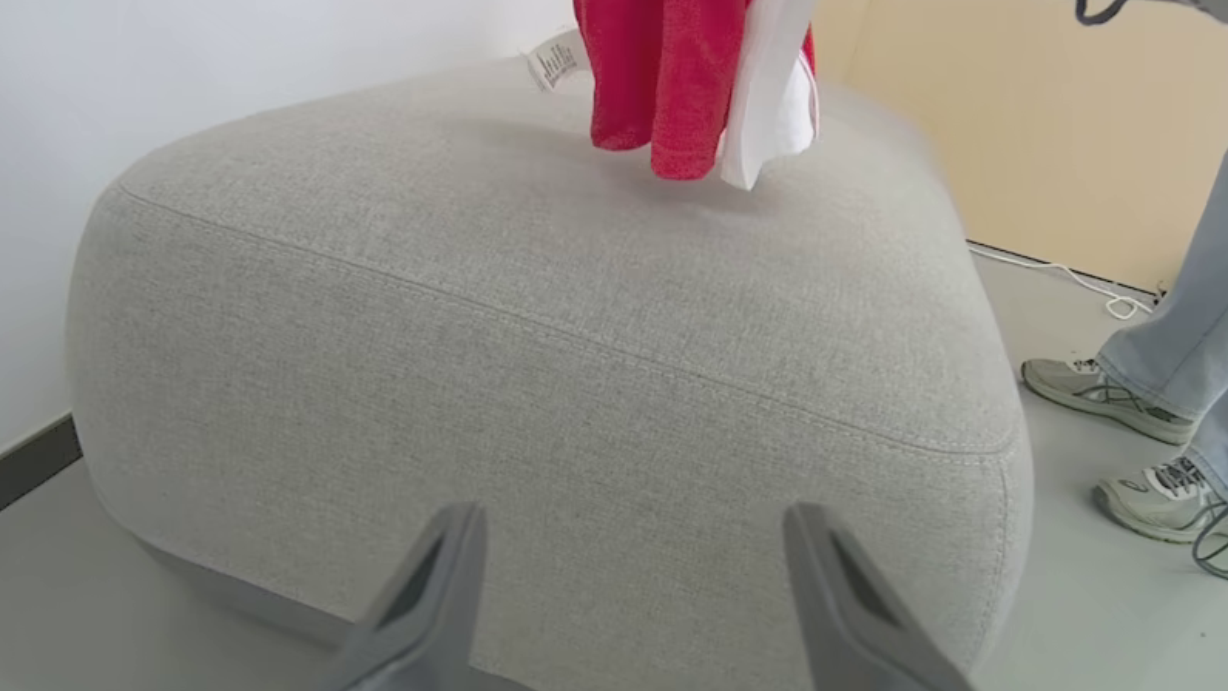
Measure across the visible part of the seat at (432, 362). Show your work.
Physical span ≈ 51.5 cm
Edge pixels: (71, 286), (1032, 490)
Span in the image = √((1032 − 71)² + (490 − 286)²) = 982 px
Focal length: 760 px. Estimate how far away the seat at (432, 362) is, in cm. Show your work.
Distance from the camera = focal length × physical span ÷ span in the image = 760 × 51.5 ÷ 982 = 39.9 cm
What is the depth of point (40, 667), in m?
0.507
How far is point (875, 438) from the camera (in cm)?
34.9
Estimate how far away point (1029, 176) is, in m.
1.767
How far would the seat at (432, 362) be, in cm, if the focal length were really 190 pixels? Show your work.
Distance from the camera = focal length × physical span ÷ span in the image = 190 × 51.5 ÷ 982 = 10.0 cm
